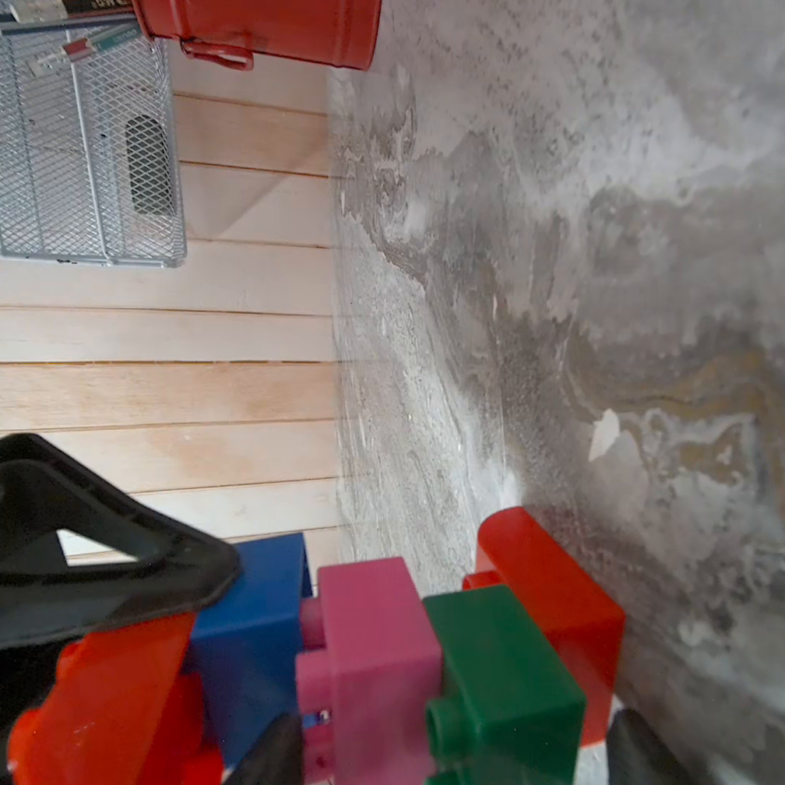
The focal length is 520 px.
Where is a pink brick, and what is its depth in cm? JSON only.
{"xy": [374, 674], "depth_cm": 8.1}
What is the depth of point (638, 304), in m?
0.09
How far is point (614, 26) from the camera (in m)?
0.09
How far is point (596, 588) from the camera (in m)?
0.11
